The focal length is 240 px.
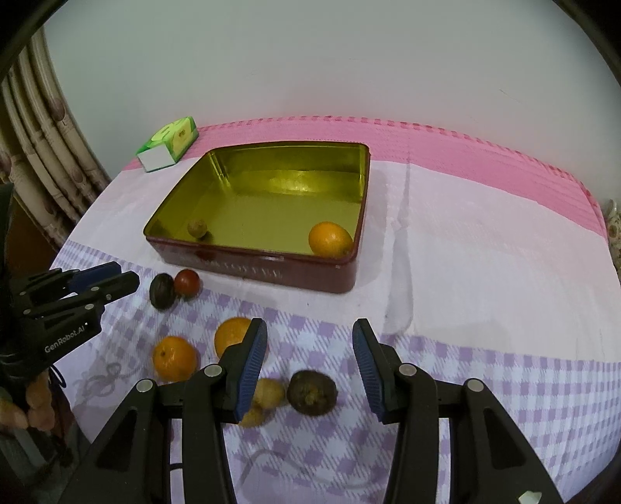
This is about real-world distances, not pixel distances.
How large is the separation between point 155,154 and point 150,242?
0.303 m

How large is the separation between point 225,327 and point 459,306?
20.1cm

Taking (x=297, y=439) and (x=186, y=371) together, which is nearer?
(x=297, y=439)

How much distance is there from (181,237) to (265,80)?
1.225 ft

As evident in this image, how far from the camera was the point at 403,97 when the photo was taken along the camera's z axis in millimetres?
342

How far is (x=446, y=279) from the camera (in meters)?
0.199

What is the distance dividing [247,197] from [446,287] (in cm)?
26.2

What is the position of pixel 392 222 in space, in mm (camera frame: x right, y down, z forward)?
(92, -44, 247)

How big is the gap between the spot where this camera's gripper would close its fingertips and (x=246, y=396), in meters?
0.061

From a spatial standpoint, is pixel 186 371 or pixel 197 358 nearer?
pixel 186 371

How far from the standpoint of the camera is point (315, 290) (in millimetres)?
214

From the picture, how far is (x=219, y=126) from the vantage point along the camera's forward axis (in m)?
0.487

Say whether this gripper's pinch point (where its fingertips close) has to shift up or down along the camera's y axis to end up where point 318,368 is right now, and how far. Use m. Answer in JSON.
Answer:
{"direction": "down", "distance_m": 0.046}

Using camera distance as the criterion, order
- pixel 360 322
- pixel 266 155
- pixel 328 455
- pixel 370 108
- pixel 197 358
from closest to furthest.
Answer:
1. pixel 360 322
2. pixel 328 455
3. pixel 197 358
4. pixel 266 155
5. pixel 370 108

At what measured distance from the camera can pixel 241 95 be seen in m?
0.428

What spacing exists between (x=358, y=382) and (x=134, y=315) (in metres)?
0.251

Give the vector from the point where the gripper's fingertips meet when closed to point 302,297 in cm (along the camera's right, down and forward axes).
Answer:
(-0.7, -0.5, 8.3)

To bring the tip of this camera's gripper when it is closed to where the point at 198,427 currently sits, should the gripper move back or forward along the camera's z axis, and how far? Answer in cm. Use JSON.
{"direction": "back", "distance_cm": 8.0}

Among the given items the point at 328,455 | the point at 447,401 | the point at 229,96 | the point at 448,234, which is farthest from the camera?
the point at 229,96

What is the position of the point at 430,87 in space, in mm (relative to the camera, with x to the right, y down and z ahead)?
(221, -319, 303)

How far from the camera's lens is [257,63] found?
0.355 metres

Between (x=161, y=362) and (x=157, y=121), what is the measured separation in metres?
0.710

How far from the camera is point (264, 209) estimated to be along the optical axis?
0.287 metres

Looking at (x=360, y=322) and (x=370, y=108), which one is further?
(x=370, y=108)

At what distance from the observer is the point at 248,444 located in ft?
0.470

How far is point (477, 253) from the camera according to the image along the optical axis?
0.687ft

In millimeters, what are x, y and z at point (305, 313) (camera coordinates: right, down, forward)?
(-3, 44, 203)
